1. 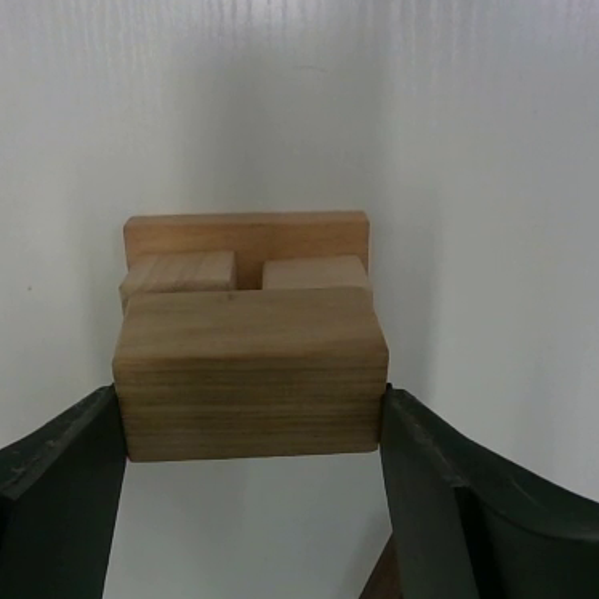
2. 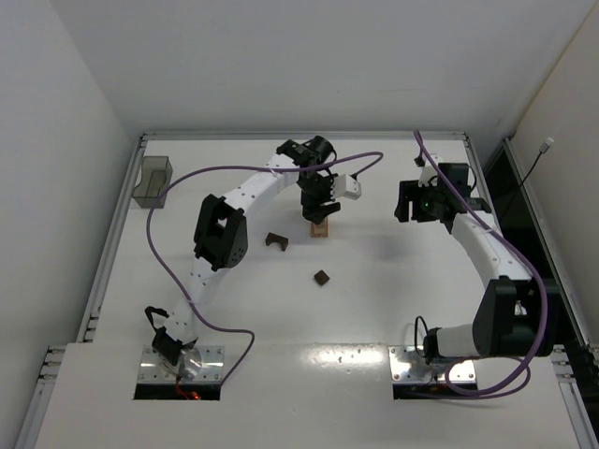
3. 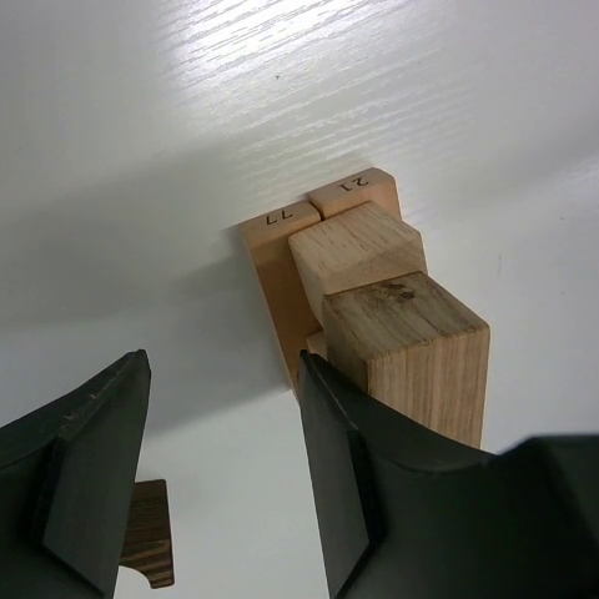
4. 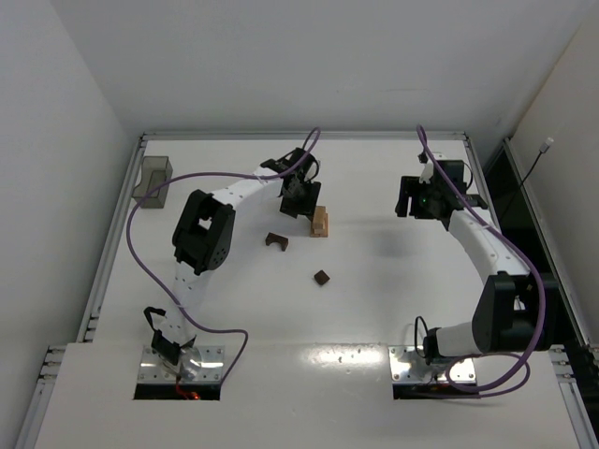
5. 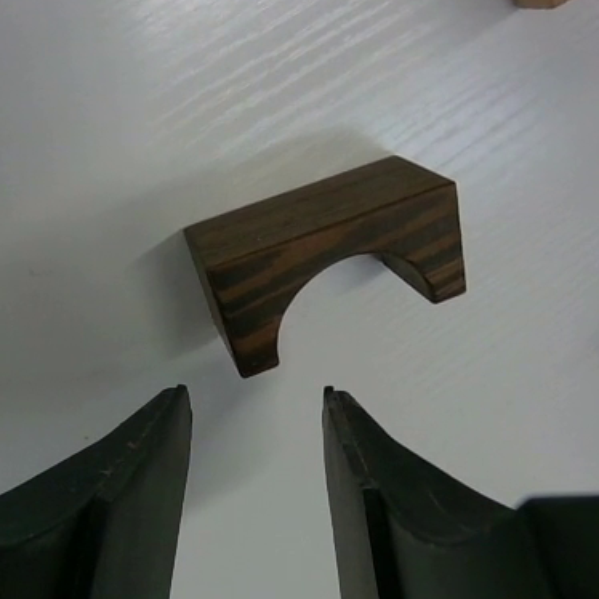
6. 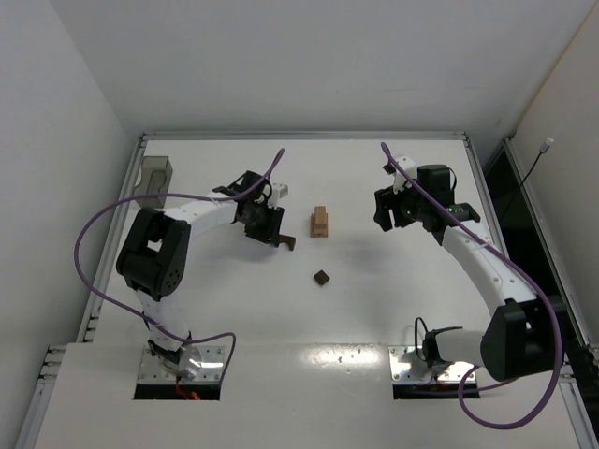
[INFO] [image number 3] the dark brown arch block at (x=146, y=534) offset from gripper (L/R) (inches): 1 to the left
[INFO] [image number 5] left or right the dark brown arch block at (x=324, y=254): right
